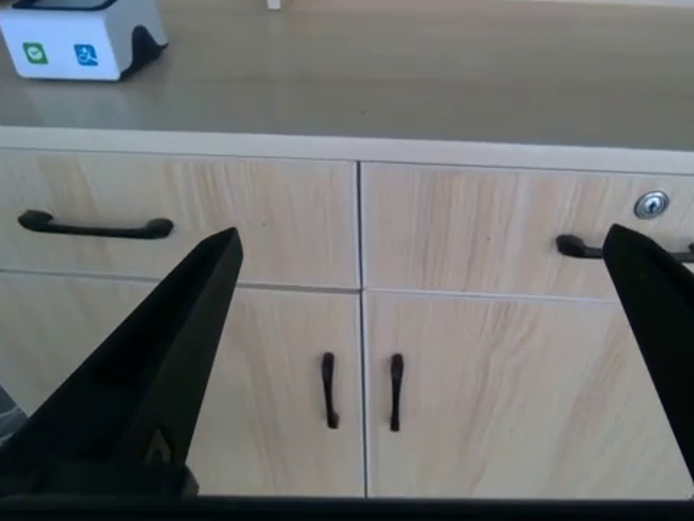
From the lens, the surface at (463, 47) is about 0.533 meters away.
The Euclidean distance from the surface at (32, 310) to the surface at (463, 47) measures 0.535 meters.
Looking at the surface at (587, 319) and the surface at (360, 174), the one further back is the surface at (587, 319).
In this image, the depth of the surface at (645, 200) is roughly 0.363 meters.
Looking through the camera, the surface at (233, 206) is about 0.405 meters away.
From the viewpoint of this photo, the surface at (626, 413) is 0.581 meters away.
